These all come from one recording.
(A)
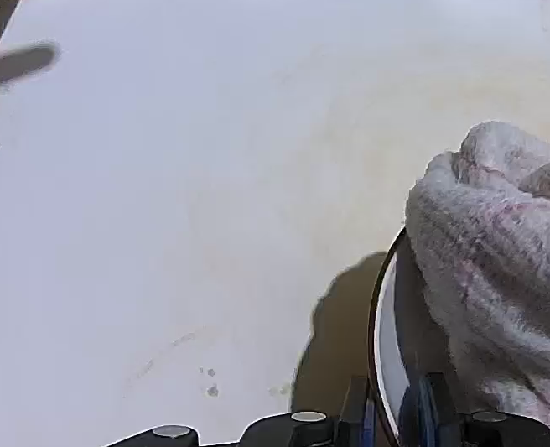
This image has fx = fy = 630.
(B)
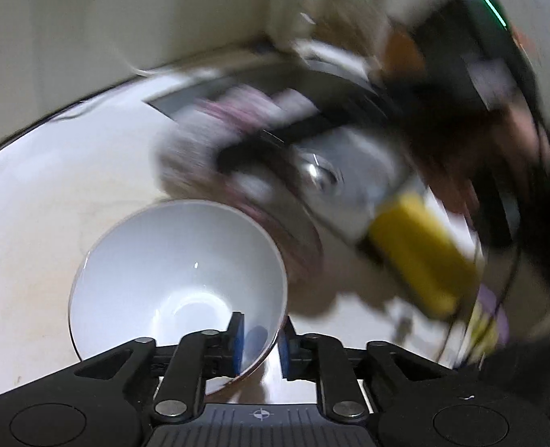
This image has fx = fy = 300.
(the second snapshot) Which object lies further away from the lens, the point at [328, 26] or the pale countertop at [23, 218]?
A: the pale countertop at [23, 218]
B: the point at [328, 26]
B: the point at [328, 26]

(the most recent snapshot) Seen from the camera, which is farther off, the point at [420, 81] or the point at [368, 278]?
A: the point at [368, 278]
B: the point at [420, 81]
A: the point at [368, 278]

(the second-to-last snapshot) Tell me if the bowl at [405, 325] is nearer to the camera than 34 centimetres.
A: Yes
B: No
A: Yes

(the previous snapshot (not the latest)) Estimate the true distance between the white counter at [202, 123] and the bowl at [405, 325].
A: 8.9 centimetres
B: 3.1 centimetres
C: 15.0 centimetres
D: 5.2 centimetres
C: 15.0 centimetres

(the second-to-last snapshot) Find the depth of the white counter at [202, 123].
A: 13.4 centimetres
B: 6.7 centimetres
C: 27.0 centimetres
C: 27.0 centimetres

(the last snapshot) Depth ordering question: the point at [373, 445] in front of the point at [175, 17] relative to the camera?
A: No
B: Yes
B: Yes

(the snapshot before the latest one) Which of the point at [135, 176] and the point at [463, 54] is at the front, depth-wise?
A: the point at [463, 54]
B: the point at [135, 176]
B: the point at [135, 176]

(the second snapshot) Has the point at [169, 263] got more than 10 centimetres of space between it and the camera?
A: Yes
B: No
A: Yes

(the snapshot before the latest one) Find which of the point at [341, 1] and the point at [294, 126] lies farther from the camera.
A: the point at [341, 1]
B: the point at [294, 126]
A: the point at [341, 1]

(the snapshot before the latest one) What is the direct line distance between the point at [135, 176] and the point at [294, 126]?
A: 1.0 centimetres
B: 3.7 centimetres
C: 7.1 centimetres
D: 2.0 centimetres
C: 7.1 centimetres

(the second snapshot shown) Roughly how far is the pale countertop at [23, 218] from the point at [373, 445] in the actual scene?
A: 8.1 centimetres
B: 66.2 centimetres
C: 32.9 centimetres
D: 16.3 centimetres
C: 32.9 centimetres

